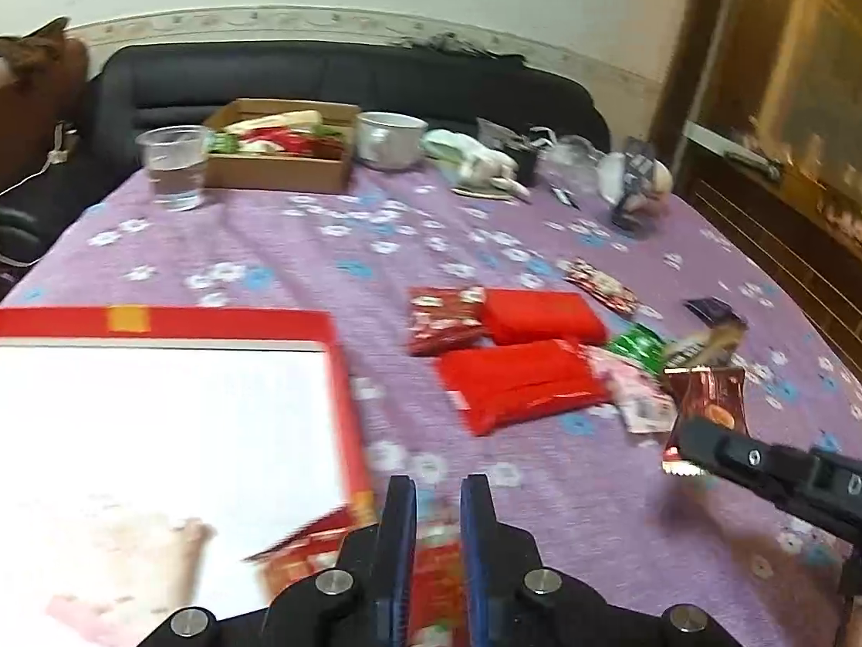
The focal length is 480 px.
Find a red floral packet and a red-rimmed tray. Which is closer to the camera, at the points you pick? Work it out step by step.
Red floral packet: at (444, 317), depth ≈ 31.3 cm
Red-rimmed tray: at (152, 401), depth ≈ 22.0 cm
Depths: 22.0 < 31.3
Closer to the camera: red-rimmed tray
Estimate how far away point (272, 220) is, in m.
0.41
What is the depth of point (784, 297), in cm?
51.5
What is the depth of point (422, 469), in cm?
23.5
